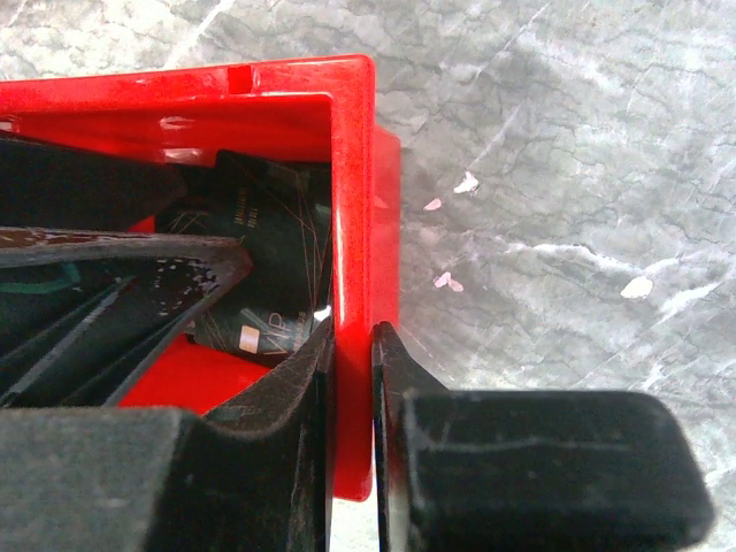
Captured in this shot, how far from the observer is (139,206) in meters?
0.16

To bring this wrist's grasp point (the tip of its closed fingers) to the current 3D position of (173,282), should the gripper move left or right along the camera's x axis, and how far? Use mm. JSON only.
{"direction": "left", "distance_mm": 57}

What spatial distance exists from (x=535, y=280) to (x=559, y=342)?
2.8cm

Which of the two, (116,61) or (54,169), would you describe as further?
(116,61)

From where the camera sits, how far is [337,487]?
0.13 metres

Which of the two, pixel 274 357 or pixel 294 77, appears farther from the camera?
pixel 274 357

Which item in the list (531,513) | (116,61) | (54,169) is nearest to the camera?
(531,513)

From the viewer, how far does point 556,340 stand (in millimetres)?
185

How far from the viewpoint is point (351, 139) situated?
0.361ft

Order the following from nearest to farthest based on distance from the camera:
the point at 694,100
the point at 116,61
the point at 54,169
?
the point at 54,169, the point at 694,100, the point at 116,61

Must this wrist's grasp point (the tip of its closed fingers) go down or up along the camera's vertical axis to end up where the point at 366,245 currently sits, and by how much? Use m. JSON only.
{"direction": "up", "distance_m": 0.024}

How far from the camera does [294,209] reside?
176mm

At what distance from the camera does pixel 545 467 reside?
0.102 feet

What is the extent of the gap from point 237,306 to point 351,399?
8.7 centimetres

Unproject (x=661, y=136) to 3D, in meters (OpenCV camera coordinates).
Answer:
(0.105, -0.050, 0.164)

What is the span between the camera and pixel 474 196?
0.604 ft

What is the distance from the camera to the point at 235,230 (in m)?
0.18

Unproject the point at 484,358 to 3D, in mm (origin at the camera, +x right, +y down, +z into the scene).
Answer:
(46, 37, 194)

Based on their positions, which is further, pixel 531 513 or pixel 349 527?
pixel 349 527

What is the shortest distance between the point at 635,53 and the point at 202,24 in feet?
0.59

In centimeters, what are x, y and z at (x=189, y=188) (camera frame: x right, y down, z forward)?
(-7.8, -3.5, 18.8)

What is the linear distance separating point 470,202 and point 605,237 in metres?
0.05

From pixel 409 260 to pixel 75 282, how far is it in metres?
0.12

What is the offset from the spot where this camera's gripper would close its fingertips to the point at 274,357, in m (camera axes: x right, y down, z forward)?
(-0.040, 0.019, 0.042)

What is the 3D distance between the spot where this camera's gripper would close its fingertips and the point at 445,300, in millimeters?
55

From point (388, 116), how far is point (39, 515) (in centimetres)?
17.9

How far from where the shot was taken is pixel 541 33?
0.17m
